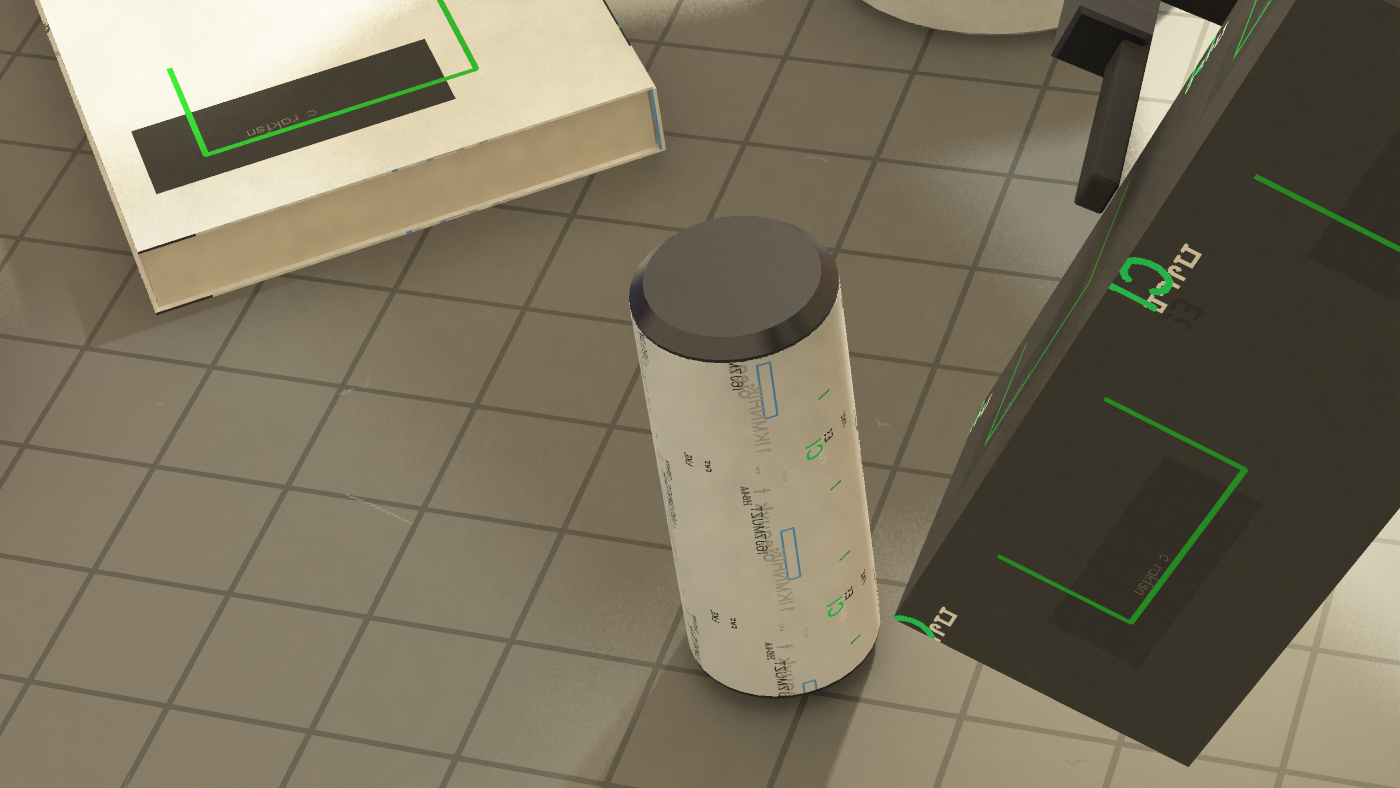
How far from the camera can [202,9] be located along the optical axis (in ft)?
3.99

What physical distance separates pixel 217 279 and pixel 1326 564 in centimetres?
50.0

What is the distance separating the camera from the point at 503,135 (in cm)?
115.1

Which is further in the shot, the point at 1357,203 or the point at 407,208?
the point at 407,208

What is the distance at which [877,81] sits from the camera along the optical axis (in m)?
1.19

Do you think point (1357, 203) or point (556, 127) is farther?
point (556, 127)

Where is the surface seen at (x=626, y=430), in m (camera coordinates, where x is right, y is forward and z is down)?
(-0.021, 1.088, 0.011)

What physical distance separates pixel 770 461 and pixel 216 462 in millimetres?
226

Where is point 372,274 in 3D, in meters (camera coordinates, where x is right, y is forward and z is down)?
(-0.101, 1.151, -0.037)

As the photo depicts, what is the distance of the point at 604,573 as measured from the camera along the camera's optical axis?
104.8cm

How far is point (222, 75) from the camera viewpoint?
118.9cm

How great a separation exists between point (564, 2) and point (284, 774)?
11.96 inches

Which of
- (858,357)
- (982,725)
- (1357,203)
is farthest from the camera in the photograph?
(858,357)

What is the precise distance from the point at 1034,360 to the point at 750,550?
0.20 metres

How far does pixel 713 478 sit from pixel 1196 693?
199mm

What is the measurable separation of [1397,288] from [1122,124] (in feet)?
0.28

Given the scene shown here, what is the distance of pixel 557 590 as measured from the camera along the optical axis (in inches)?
41.15

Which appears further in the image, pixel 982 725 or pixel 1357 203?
pixel 982 725

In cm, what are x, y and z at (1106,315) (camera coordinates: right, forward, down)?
(7.7, 71.0, -1.5)

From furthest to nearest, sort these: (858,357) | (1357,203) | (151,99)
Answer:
(151,99) → (858,357) → (1357,203)

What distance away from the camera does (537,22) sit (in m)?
1.19

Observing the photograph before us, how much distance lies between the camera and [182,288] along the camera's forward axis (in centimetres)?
114.9

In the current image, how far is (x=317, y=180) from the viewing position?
3.758 feet
